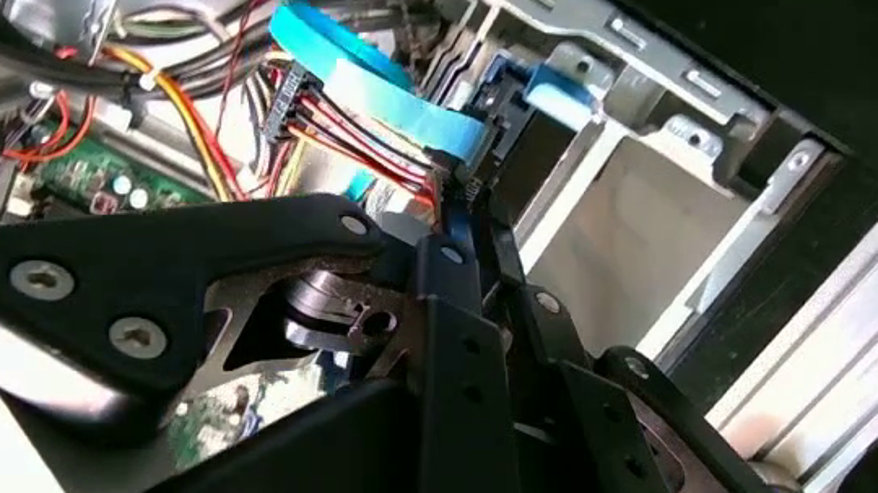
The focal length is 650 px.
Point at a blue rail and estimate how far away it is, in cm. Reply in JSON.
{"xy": [552, 88], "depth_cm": 15.3}
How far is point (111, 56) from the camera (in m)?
0.251
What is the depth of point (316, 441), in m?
0.075
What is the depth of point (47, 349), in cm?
6.6
